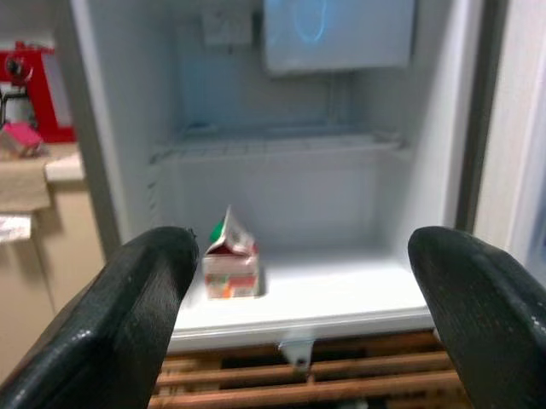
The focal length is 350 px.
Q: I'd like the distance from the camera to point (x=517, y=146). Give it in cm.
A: 27.5 centimetres
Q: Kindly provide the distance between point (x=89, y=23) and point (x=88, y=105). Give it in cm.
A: 7.2 centimetres
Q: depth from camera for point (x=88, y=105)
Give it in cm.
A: 32.6 centimetres
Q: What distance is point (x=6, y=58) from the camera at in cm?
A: 97.0 centimetres
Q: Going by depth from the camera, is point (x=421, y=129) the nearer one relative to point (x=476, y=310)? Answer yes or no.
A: No
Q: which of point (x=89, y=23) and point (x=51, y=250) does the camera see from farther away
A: Point (x=51, y=250)
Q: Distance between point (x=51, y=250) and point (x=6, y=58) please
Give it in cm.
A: 58.0 centimetres
